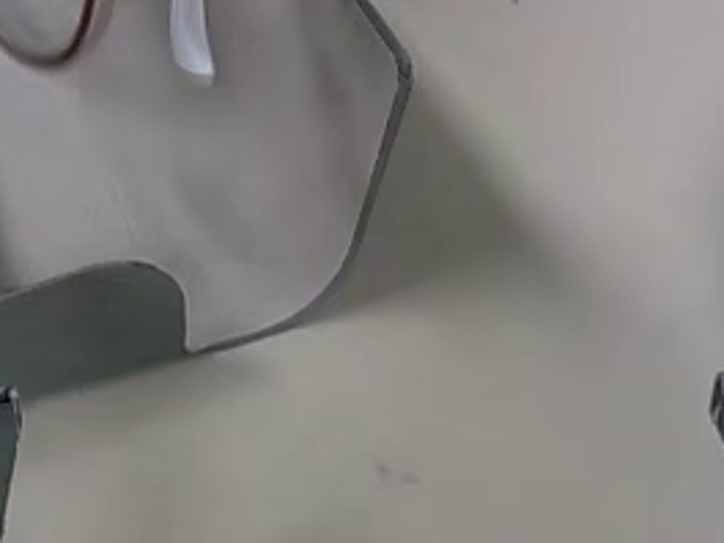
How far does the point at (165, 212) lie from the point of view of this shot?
The estimated depth of the point at (165, 212) from the camera is 18.6 cm.
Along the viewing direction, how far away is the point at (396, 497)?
Looking through the camera, the point at (396, 497) is about 15.9 cm away.
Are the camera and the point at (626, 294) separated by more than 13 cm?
yes
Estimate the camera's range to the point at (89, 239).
From where the picture was taken, the point at (89, 239) is about 18.0 cm away.
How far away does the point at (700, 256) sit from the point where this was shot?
From the viewpoint of this photo, the point at (700, 256) is 19.6 cm away.
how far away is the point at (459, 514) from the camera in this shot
The scene depth at the point at (459, 514) is 15.8 cm.
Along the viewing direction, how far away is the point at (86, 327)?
The point at (86, 327) sits 15.0 cm from the camera.
